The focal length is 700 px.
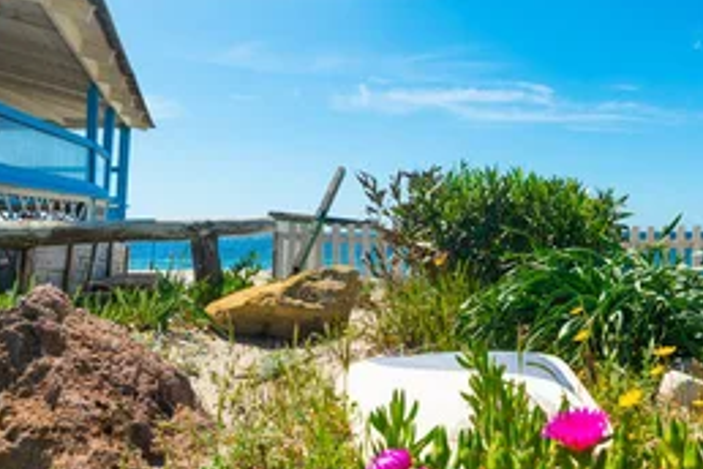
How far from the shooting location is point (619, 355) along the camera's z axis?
350 centimetres

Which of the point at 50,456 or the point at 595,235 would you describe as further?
the point at 595,235

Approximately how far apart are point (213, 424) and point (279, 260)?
772 cm

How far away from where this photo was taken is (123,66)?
36.9 ft

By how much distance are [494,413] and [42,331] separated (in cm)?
203

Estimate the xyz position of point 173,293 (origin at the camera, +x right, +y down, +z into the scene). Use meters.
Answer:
(-1.51, 0.51, 7.08)

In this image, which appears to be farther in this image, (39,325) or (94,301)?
(94,301)

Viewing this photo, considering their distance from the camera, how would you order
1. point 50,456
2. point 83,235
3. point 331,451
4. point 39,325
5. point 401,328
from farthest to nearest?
point 83,235 > point 401,328 > point 39,325 > point 50,456 > point 331,451

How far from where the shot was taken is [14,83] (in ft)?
47.0

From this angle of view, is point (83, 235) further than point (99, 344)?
Yes

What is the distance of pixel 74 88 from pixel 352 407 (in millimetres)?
12950

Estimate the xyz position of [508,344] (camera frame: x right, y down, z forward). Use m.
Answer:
(0.96, 0.66, 4.14)

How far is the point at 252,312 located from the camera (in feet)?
19.6

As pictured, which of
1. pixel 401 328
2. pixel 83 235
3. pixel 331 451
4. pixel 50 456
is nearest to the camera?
pixel 331 451

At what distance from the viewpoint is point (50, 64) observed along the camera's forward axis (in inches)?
492

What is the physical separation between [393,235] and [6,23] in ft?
22.8

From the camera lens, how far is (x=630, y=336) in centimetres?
353

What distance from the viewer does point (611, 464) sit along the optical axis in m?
1.21

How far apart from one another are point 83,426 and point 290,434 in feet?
2.28

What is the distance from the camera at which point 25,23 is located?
10.4 m

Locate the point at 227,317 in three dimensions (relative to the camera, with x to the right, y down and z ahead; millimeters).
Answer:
(-885, 640, 6035)

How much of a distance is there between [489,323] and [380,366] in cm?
160

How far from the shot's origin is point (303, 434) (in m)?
2.50
